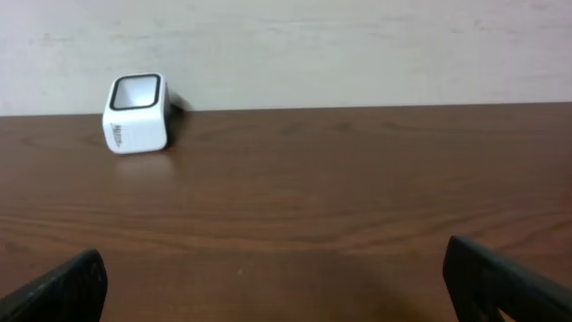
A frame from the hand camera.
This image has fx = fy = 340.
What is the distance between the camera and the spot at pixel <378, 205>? 37cm
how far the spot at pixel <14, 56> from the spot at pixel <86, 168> 30cm
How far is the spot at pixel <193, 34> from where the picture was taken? 53cm
